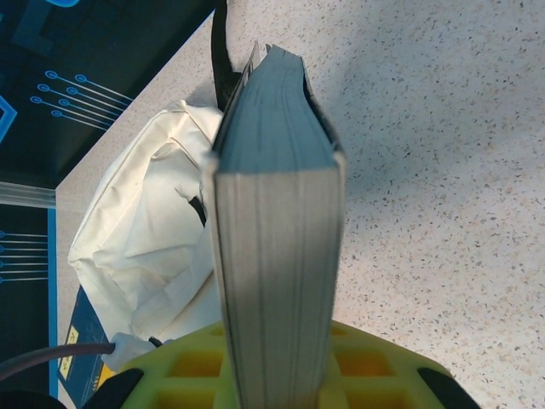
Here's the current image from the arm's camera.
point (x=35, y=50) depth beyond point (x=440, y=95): 23.6 centimetres
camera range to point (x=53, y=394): 69.7 centimetres
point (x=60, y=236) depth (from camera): 76.9 centimetres
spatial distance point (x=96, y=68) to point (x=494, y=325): 64.9 centimetres
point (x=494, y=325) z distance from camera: 23.1 centimetres
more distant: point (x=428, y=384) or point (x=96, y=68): point (x=96, y=68)
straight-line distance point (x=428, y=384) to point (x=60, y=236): 88.4 centimetres
